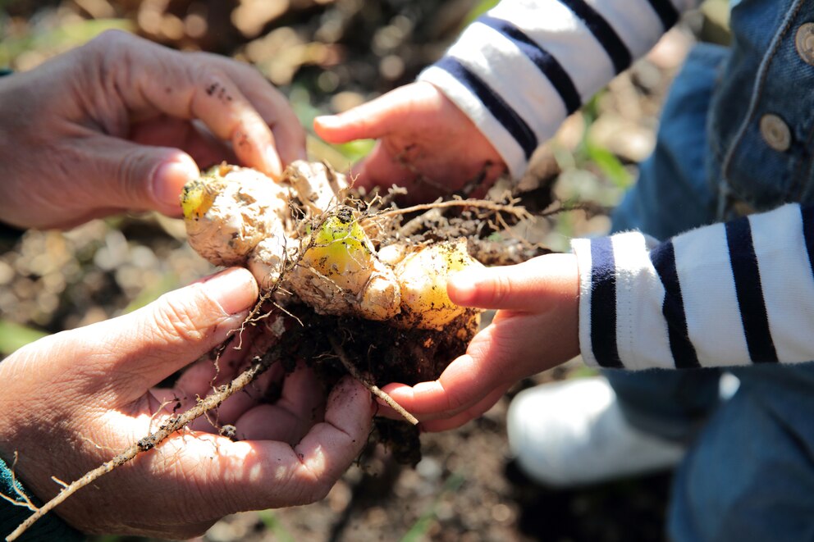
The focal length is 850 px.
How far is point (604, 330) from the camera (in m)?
0.271
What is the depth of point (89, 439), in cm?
26.7
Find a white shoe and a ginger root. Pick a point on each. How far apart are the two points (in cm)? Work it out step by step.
White shoe: at (582, 436), depth ≈ 45.0 cm
Ginger root: at (319, 247), depth ≈ 28.1 cm
Gap in the image plane ≈ 15.4 cm
Depth gap = 45.0 − 28.1 = 16.9 cm
Distance = √(gap in the image plane² + depth gap²) = √(15.4² + 16.9²) = 22.9 cm
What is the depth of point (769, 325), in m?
0.262
